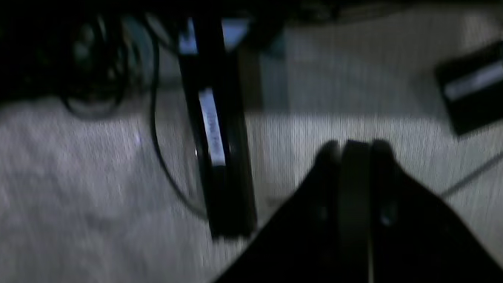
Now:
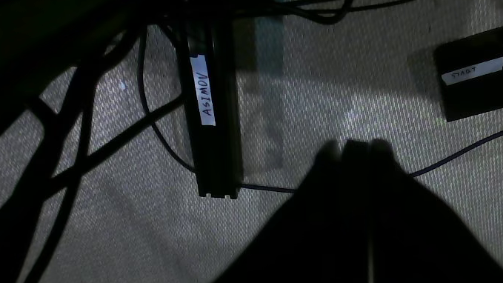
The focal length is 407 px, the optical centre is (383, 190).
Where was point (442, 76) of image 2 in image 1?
[445, 91]
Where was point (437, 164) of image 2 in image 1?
[455, 188]
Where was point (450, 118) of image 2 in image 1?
[460, 136]
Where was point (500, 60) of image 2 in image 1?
[500, 68]
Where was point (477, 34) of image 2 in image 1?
[473, 51]
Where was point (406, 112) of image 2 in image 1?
[414, 136]
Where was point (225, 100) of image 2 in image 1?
[236, 143]
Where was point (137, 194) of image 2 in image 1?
[151, 249]
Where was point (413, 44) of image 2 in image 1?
[412, 67]
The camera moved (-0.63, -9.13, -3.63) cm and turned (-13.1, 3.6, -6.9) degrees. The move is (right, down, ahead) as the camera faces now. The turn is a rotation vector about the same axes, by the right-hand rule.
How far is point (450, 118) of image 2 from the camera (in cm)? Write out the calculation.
Same point in image 1: (460, 136)
Lens distortion: small
Corrected for the turn = (460, 136) rotated by (13.1, -3.6, 6.9) degrees = (449, 47)
Shift in y = 47 - 118 = -71 px
Pixels from centre = 47 - 190 = -143 px
Depth = (focal length * move down - pixels from centre * move ahead) / shift = (407 * (-9.13) - (-143) * (-3.63)) / (-71) = (-3715.91 - 519.09) / (-71) = -4235 / (-71) = 59.6 cm
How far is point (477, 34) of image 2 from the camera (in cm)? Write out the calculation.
Same point in image 1: (473, 51)
Lens distortion: small
Corrected for the turn = (473, 51) rotated by (13.1, -3.6, 6.9) degrees = (478, -49)
Shift in y = -49 - 34 = -83 px
Pixels from centre = -49 - 190 = -239 px
Depth = (focal length * move down - pixels from centre * move ahead) / shift = (407 * (-9.13) - (-239) * (-3.63)) / (-83) = (-3715.91 - 867.57) / (-83) = -4583.48 / (-83) = 55.2 cm
